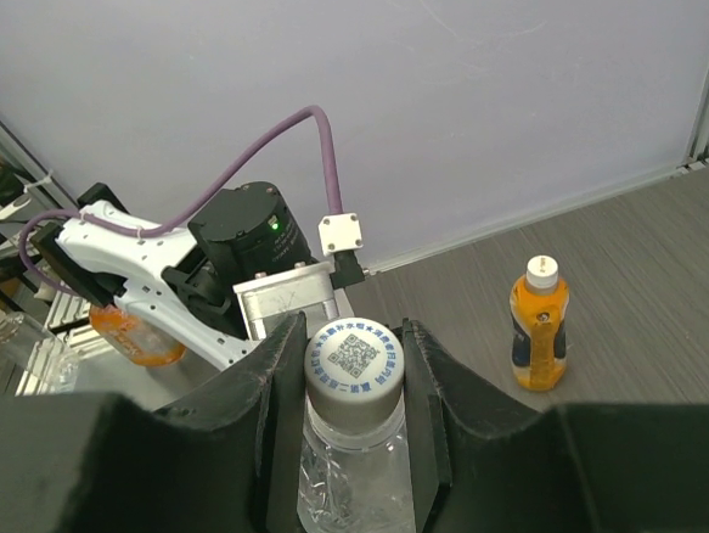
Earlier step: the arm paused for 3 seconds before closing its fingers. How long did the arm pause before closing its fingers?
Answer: 3 seconds
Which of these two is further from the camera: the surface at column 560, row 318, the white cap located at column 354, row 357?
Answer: The surface at column 560, row 318, by depth.
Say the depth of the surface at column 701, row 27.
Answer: That's 26.9 inches.
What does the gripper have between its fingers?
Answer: A clear bottle with a white cap
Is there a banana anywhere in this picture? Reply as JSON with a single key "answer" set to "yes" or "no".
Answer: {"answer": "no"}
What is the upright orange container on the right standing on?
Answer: It is standing on a grey, wood-grain-like surface.
